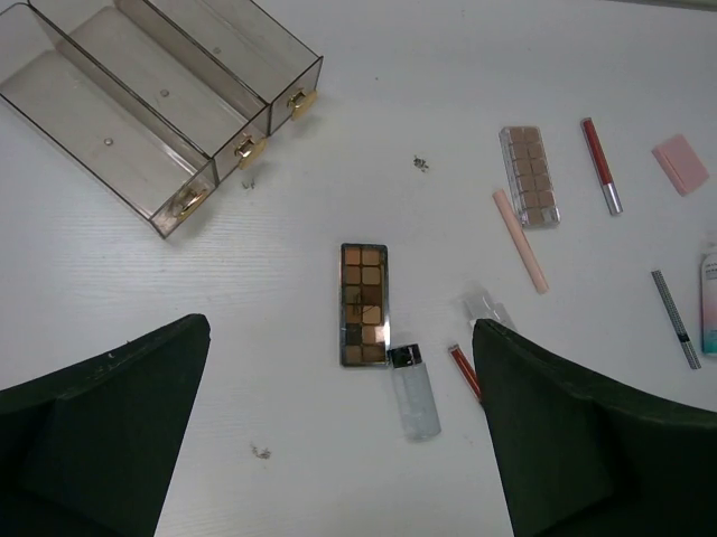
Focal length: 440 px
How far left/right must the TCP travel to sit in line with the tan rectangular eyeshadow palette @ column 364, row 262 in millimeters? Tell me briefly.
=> My estimate is 15 mm to the right.
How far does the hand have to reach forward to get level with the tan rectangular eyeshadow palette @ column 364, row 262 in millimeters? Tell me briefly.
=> It's 226 mm.
